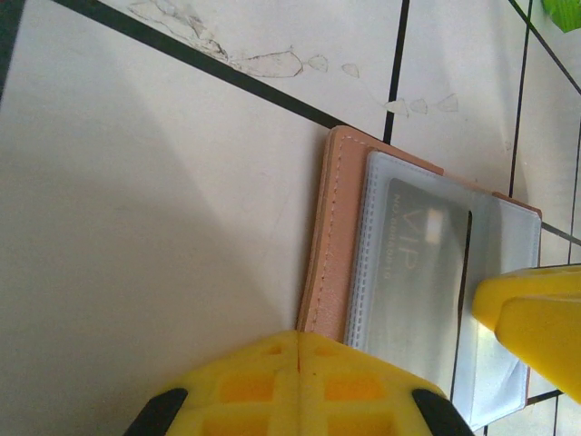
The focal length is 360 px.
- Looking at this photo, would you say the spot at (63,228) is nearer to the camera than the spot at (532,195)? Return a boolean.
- true
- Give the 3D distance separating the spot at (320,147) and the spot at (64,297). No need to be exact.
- 3 inches
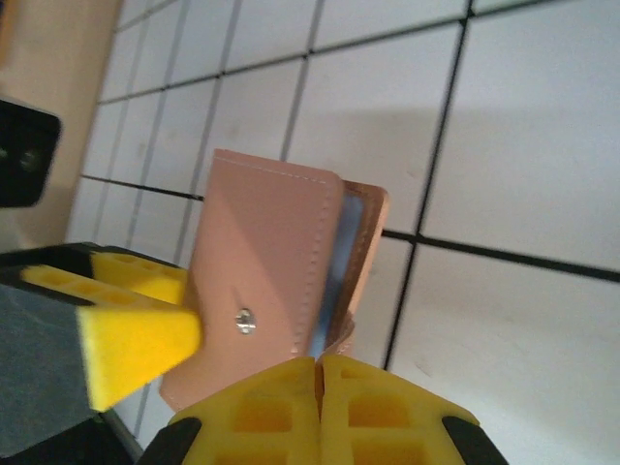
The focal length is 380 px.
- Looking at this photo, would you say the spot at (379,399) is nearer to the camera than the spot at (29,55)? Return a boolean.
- true
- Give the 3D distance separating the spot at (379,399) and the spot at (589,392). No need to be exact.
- 4 inches
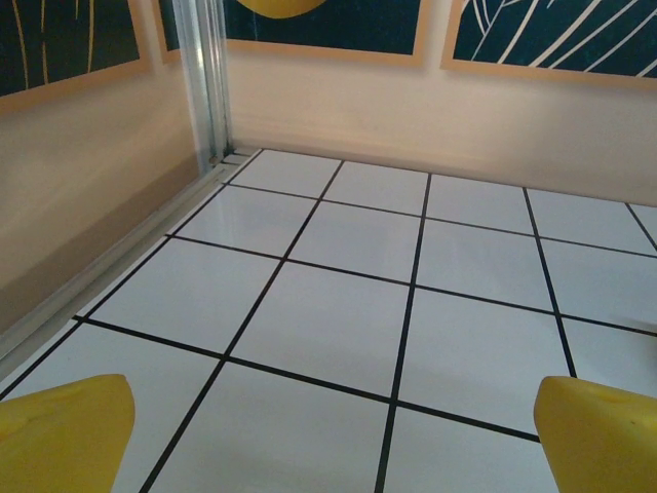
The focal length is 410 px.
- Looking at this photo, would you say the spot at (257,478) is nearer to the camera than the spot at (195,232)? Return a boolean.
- true
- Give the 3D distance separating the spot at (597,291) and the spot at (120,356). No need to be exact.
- 13 inches
